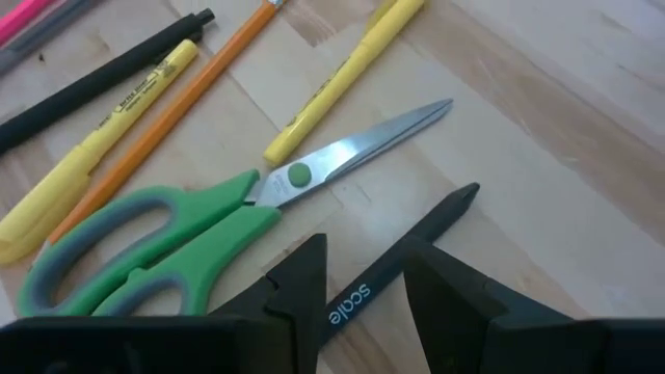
Prompt: Tool tip moves 0.8 inches along its heading. Still short of the scissors located at <222, 216> afterwards?
(1) Yes
(2) No
Response: 1

Prompt: Robot, how far forward along the gripper's pointing direction is the pink highlighter located at <17, 19> from your fingertips?
(1) 2 inches
(2) 5 inches
Response: 2

Prompt: Checking: how far is the orange pencil located at <105, 190> from my camera right now?
(1) 6 inches
(2) 9 inches
(3) 13 inches
(4) 19 inches
Response: 1

Prompt: need to line up on the pink highlighter located at <17, 19>, how much each way
(1) right: 8 inches, down: 3 inches
(2) left: 8 inches, up: 3 inches
(3) right: 8 inches, up: 3 inches
(4) left: 8 inches, down: 3 inches
Response: 2

Prompt: Tell me how to nudge the arm so it's aiming right at the orange pencil located at <105, 190>.
(1) right: 4 inches, up: 0 inches
(2) left: 4 inches, up: 0 inches
Response: 2

Prompt: What would it take, sideways and vertically, for the arm to point at the black pen located at <24, 126>?
(1) right: 6 inches, down: 1 inch
(2) right: 6 inches, up: 1 inch
(3) left: 6 inches, down: 1 inch
(4) left: 6 inches, up: 1 inch
Response: 4

Prompt: Tell me the along-axis distance from the gripper's tips to the black pen located at <24, 126>.
(1) 5 inches
(2) 3 inches
(3) 8 inches
(4) 2 inches
Response: 2

Prompt: Left or right: where is the scissors located at <222, 216> relative to the jaws?
(1) left
(2) right
Response: 1

